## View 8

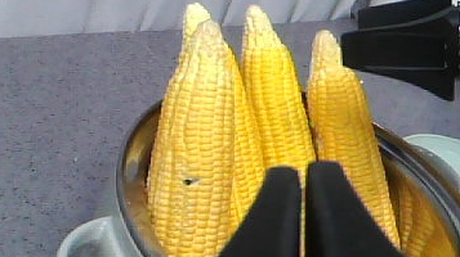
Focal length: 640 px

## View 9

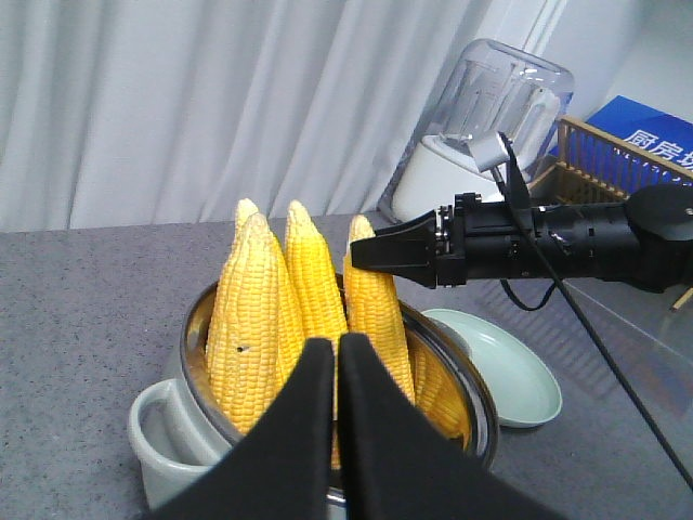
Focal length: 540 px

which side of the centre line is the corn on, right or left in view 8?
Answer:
right
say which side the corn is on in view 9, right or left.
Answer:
left
